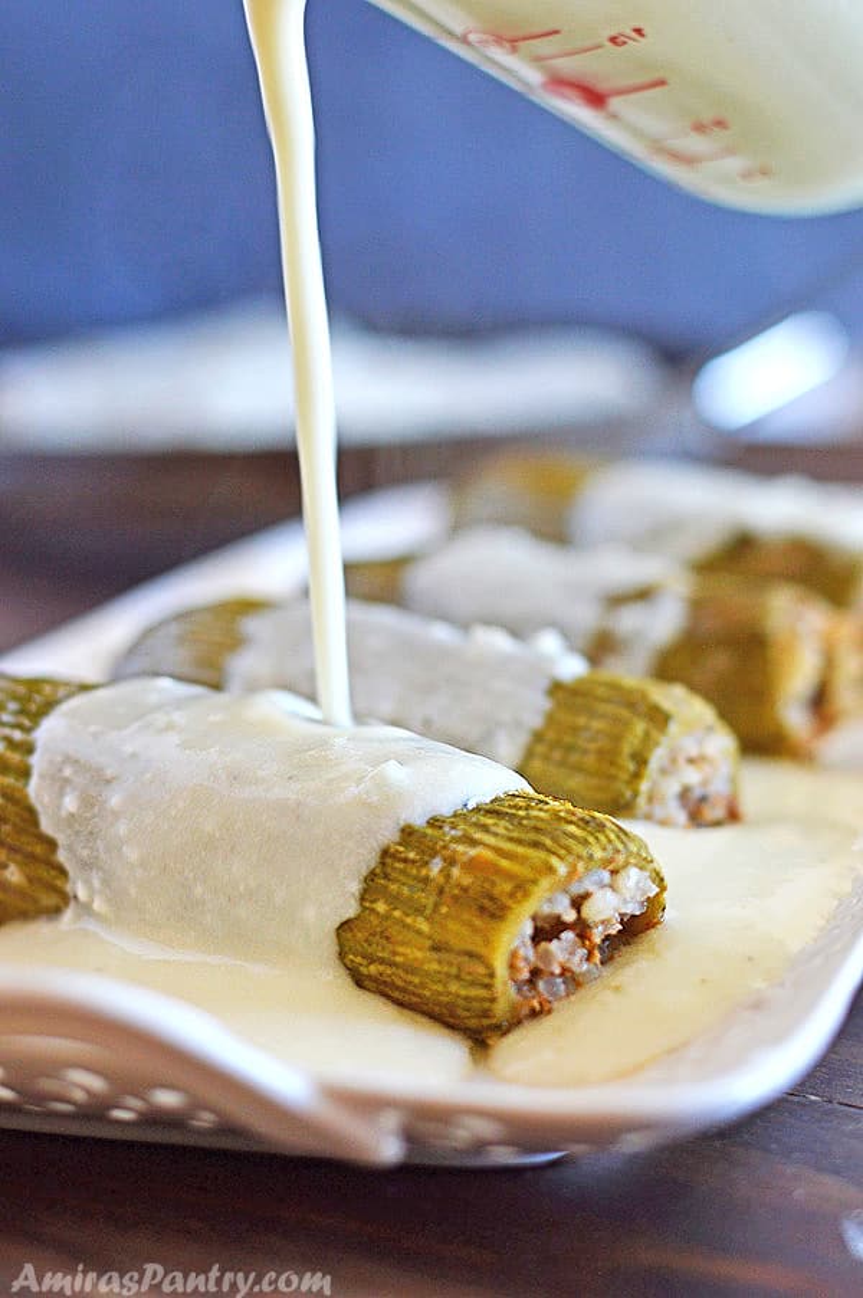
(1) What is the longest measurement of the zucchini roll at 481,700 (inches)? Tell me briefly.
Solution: 4.1 inches, roughly.
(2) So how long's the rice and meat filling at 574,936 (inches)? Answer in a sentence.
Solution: It comes to about 1.0 inches.
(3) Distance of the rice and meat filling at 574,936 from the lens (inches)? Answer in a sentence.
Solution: Its depth is about 13.0 inches.
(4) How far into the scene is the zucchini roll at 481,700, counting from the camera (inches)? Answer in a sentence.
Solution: It's 15.7 inches away.
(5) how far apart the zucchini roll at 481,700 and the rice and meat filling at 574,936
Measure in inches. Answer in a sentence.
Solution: My estimate is 3.0 inches.
